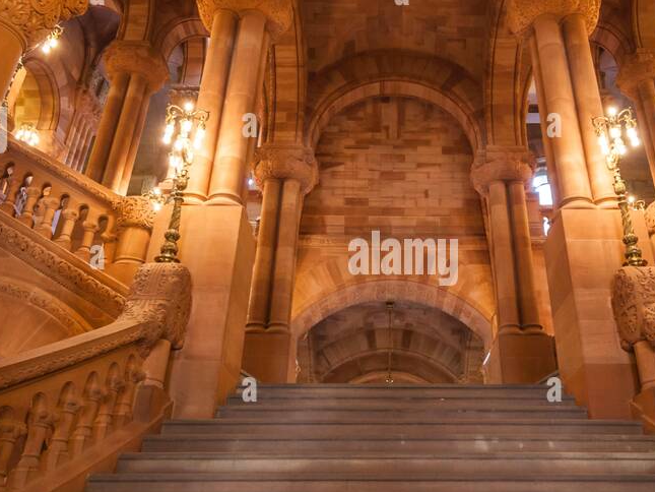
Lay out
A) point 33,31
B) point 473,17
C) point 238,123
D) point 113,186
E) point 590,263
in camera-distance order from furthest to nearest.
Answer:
point 473,17
point 113,186
point 238,123
point 590,263
point 33,31

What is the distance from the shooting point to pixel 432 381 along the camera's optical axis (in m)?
19.2

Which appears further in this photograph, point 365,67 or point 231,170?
point 365,67

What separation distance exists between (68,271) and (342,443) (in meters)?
4.83

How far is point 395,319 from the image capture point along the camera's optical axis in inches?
717

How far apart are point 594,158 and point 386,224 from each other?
7.91 metres

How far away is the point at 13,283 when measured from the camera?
771 cm

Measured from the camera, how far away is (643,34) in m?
11.6

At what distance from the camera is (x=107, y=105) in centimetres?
1203

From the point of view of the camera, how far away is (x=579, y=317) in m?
6.30

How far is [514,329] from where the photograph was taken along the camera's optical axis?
11128mm

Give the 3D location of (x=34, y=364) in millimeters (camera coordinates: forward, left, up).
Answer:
(4073, 1828, -773)

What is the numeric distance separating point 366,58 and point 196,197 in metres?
8.48

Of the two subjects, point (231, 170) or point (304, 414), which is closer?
point (304, 414)

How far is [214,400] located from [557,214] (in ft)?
14.8

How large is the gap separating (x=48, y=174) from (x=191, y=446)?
5.07 meters

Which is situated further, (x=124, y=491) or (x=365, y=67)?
(x=365, y=67)

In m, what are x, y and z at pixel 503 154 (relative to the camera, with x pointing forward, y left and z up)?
(12.86, -3.80, 1.92)

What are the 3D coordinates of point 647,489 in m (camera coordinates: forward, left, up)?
(3.66, -2.12, -1.61)

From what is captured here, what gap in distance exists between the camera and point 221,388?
20.7 ft

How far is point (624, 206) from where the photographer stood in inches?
244

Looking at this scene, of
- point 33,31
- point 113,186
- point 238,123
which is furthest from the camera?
point 113,186

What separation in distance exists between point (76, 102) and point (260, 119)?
5.31m
